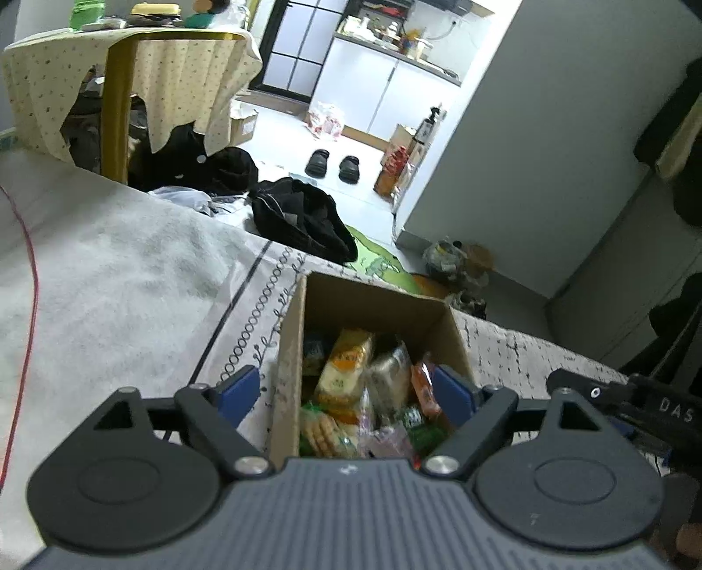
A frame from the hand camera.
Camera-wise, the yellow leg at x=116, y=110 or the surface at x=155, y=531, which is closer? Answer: the surface at x=155, y=531
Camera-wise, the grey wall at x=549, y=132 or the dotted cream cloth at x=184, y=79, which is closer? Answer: the dotted cream cloth
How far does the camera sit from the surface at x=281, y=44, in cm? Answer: 219 centimeters
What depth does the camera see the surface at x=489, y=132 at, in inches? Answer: 41 inches
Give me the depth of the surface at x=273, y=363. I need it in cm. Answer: 31 centimeters
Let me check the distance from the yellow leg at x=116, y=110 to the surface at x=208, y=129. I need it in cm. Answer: 26 centimeters
